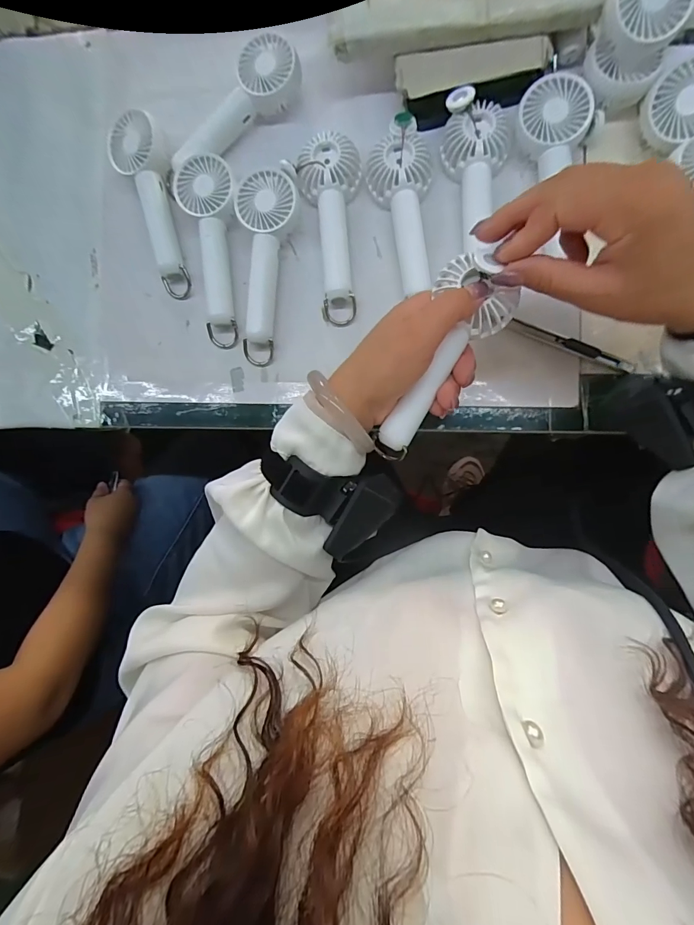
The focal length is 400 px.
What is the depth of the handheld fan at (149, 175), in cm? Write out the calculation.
Edge pixels: (116, 120), (190, 294)
Real span ≈ 18.0 cm
Apparent span = sqrt((190 - 116)^2 + (294 - 120)^2) = 189 px
Depth = focal length * real span / apparent span = 400 * 18.0 / 189 = 38.1 cm
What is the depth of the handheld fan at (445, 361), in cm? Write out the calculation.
Edge pixels: (509, 287), (378, 453)
Real span ≈ 14.8 cm
Apparent span = sqrt((509 - 378)^2 + (453 - 287)^2) = 211 px
Depth = focal length * real span / apparent span = 400 * 14.8 / 211 = 28.1 cm
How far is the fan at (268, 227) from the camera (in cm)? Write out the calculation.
Edge pixels: (266, 170), (266, 366)
Real span ≈ 18.0 cm
Apparent span = 366 - 170 = 196 px
Depth = focal length * real span / apparent span = 400 * 18.0 / 196 = 36.7 cm
